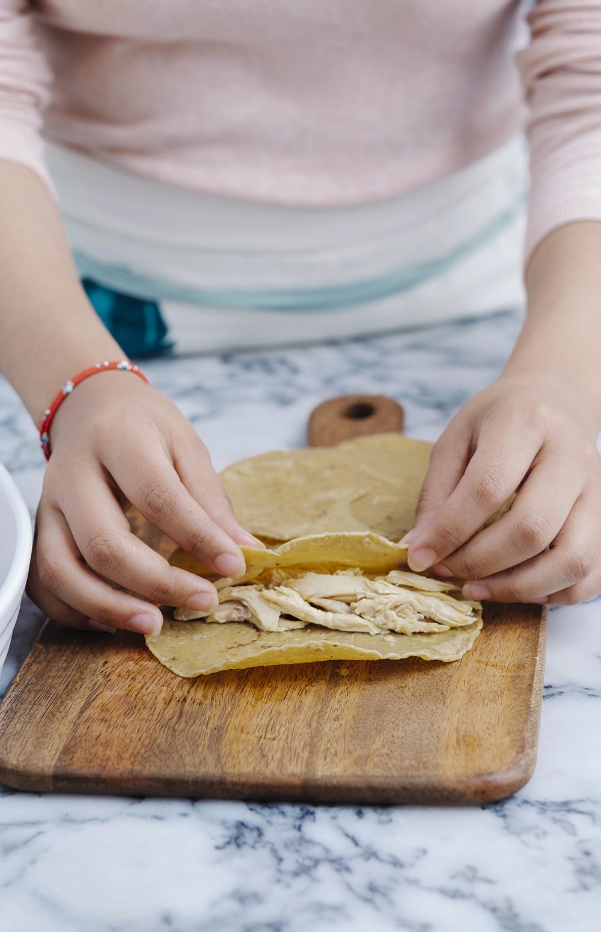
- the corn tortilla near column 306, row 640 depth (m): 0.620
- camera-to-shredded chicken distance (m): 0.643
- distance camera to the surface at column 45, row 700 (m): 0.605
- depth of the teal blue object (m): 0.918
